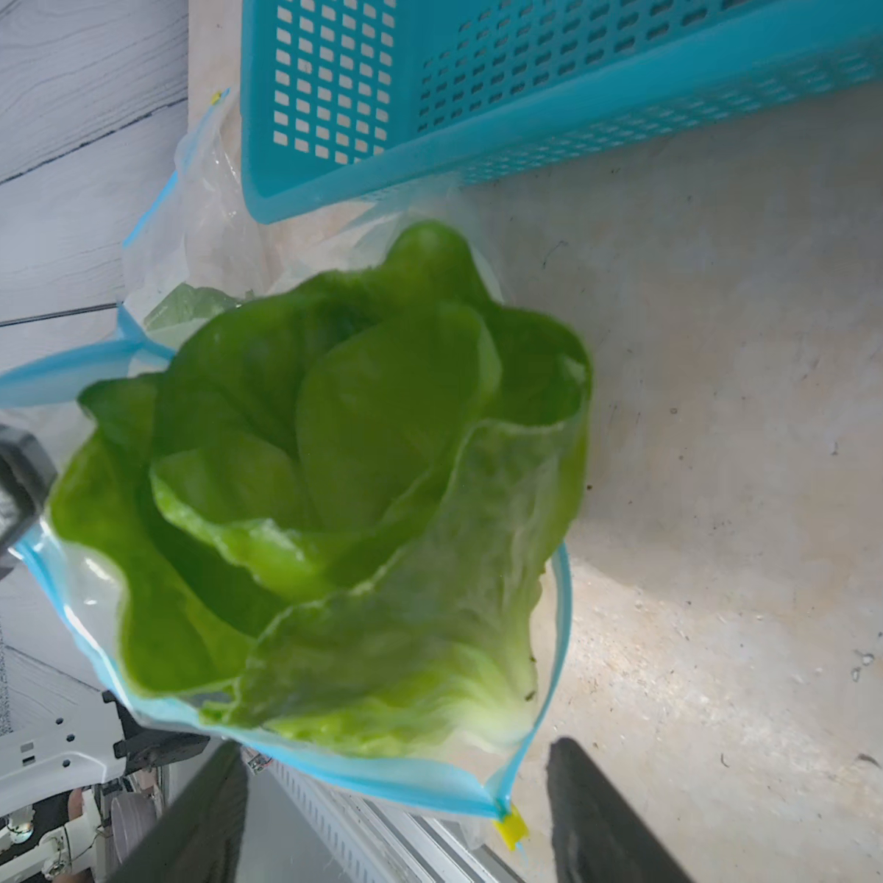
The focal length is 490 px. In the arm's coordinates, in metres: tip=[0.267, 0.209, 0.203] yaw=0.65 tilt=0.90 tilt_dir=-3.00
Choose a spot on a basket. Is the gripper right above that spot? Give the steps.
Basket: at (388, 90)
Going straight down, the gripper lands at: (717, 569)
Gap right in the picture ~ -0.196 m
Gap up in the picture ~ 0.266 m
Picture right, in the arm's axes = (cos(yaw), sin(yaw)) = (cos(0.65), sin(0.65)) = (0.796, 0.605)
Picture up, in the arm's axes = (-sin(yaw), cos(yaw)) = (-0.605, 0.796)
Move = gap right * picture right + gap up * picture up = -0.196 * (0.796, 0.605) + 0.266 * (-0.605, 0.796) = (-0.317, 0.093) m
New position = tip + move = (0.267, 0.209) + (-0.317, 0.093) = (-0.050, 0.302) m
Distance to move = sqrt((-0.317)**2 + 0.093**2) = 0.330 m
Lined up (within 0.02 m)? 0.330 >= 0.02, so no
